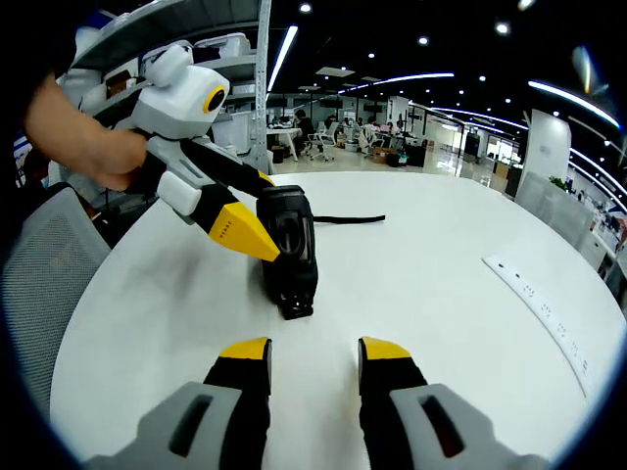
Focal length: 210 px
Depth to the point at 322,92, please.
510.7 cm
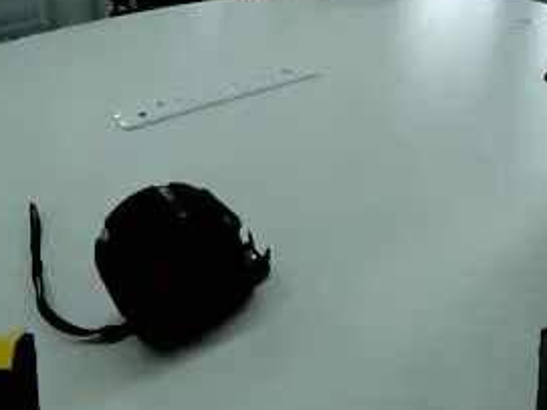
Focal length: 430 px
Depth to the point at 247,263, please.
26.7 cm
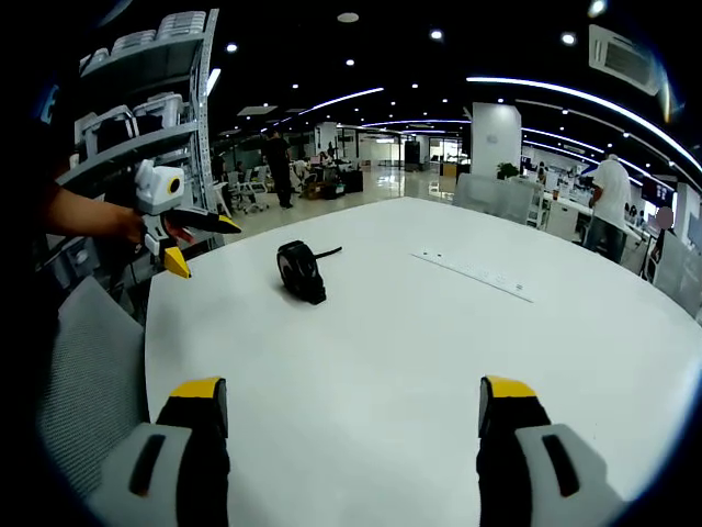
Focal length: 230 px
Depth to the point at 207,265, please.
51.4 cm
